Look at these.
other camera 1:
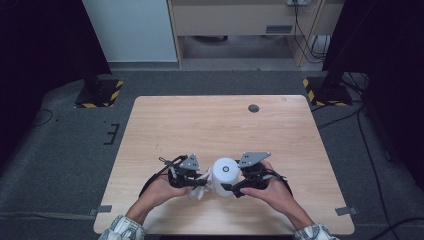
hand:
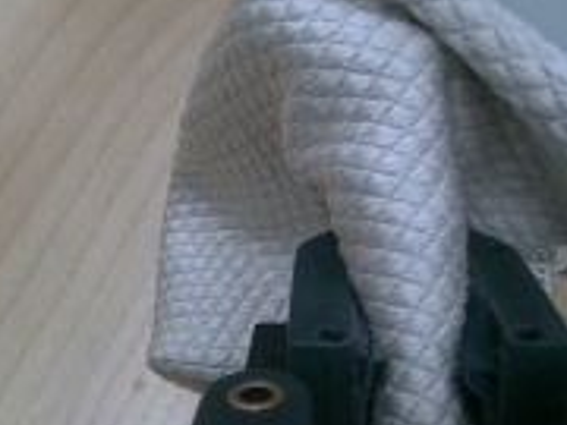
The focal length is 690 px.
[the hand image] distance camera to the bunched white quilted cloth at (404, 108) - 3.4 inches
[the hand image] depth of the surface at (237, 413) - 2.6 inches
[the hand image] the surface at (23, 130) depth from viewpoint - 7.3 inches
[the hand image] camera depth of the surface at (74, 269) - 6.6 inches
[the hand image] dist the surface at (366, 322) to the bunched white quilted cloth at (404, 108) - 1.1 inches
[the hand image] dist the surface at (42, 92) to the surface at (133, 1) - 1.5 inches
